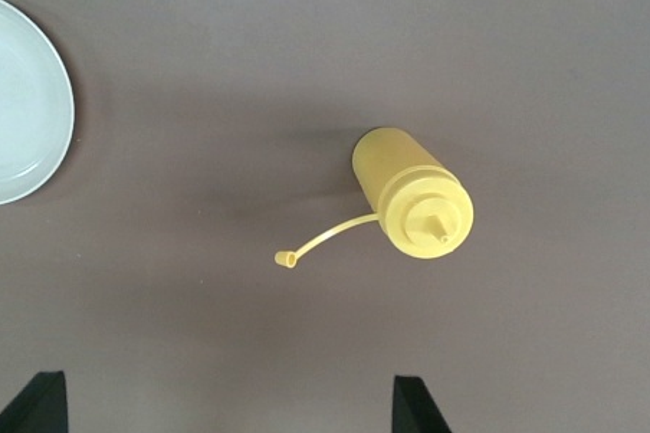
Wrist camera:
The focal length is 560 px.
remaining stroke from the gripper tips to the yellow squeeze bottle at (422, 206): 0.22 meters.
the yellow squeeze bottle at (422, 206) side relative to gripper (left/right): Right.
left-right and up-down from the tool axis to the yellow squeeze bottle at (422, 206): Right by 0.12 meters and up by 0.02 meters.
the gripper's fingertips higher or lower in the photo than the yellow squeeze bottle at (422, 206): Lower.
